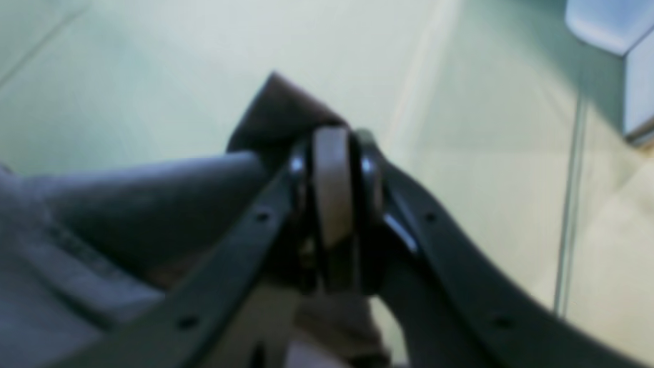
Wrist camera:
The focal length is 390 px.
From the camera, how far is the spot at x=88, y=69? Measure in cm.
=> around 26.4 cm
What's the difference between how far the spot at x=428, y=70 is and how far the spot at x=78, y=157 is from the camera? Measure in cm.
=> around 6.7 cm
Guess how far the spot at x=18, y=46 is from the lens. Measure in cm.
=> around 26.3 cm
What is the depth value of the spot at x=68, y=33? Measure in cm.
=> around 27.3 cm
